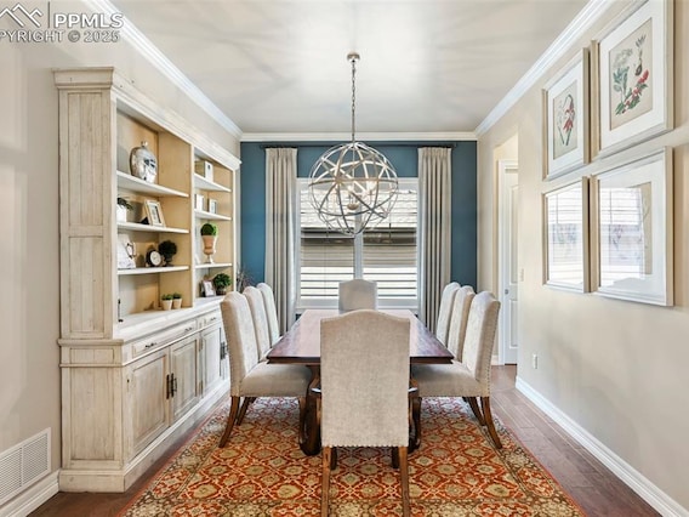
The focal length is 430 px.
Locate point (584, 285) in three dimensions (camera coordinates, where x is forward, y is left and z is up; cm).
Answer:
(293, -165, -19)

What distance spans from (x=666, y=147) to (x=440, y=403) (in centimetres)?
266

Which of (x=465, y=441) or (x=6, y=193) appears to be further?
(x=465, y=441)

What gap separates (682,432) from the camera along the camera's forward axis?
2.06 m

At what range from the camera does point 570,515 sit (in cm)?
220

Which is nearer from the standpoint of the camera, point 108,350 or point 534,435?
point 108,350

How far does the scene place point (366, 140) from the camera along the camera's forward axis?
570 cm

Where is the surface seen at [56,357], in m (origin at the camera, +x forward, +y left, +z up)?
(2.50, 1.62, -0.56)

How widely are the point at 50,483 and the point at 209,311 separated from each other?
5.39 feet

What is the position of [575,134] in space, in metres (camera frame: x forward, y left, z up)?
(3.05, -1.65, 0.89)

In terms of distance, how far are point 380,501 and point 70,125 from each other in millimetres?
2730

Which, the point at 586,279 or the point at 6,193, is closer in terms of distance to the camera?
the point at 6,193

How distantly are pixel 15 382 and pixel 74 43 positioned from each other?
1.96 meters

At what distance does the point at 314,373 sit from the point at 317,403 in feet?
0.79

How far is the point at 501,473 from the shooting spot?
2.62 metres

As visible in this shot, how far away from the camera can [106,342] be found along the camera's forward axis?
8.23 feet

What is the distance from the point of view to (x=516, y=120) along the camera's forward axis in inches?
170

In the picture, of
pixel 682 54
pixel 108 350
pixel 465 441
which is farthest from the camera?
pixel 465 441

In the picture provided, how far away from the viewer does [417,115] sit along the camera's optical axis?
4.94m

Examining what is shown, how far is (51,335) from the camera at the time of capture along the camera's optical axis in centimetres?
247

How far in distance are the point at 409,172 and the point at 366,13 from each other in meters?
2.98

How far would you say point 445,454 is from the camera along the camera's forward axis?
2.89 meters

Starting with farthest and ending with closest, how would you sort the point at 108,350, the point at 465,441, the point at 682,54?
the point at 465,441 > the point at 108,350 > the point at 682,54
